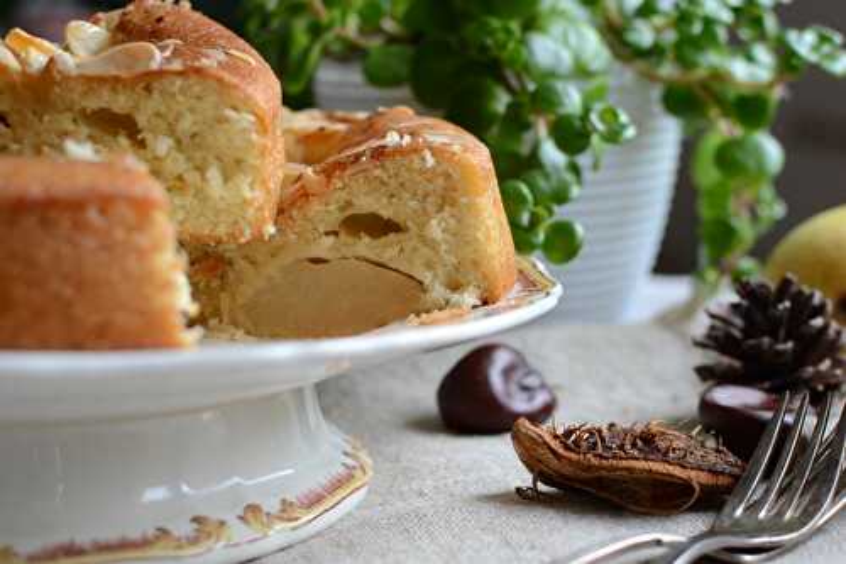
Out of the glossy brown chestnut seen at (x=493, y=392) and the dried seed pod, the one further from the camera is the glossy brown chestnut.
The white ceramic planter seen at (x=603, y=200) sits 700 mm from the camera.
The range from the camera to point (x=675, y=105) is 692 mm.
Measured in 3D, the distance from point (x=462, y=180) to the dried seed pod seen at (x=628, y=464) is 82 mm.
